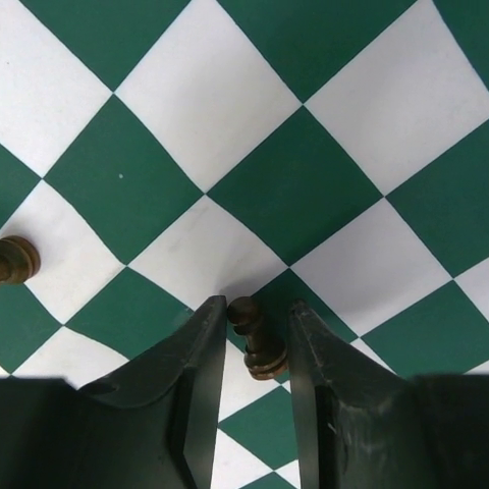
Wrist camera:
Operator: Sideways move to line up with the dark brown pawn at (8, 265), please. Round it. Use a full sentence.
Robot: To line the gripper up with the dark brown pawn at (8, 265), it needs to move 3 inches to the left.
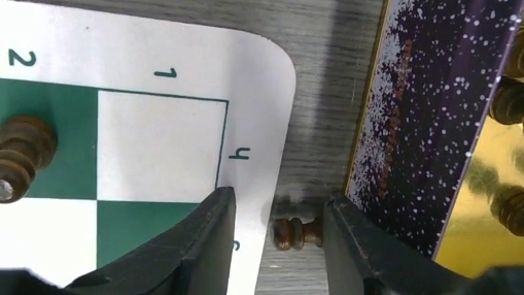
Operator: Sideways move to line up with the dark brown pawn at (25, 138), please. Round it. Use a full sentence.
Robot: To line the gripper up with the dark brown pawn at (25, 138), it needs to move 3 inches to the left.
